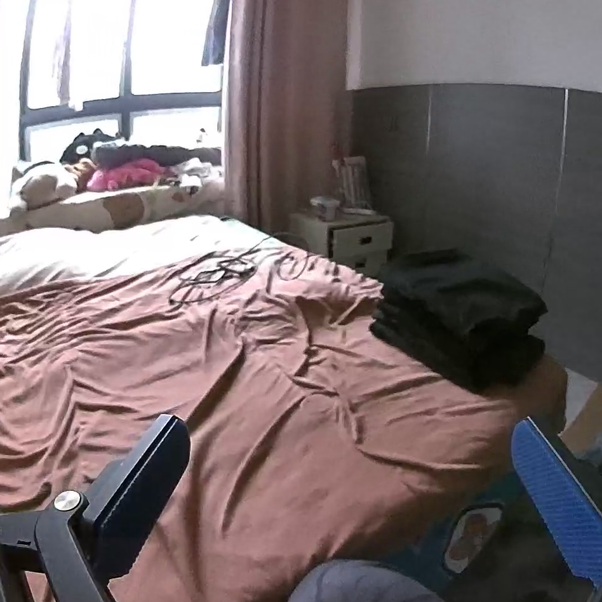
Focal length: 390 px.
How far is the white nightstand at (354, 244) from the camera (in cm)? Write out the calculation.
True span ≈ 45.1 cm
Endpoints: (305, 243), (390, 245)
Span in pixels = sqrt((390 - 305)^2 + (245 - 243)^2) = 85 px
Depth = focal length * true span / span in pixels = 390 * 45.1 / 85 = 206.9 cm
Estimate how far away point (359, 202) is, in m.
2.031
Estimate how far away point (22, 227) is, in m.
1.230
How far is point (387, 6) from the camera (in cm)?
167.2
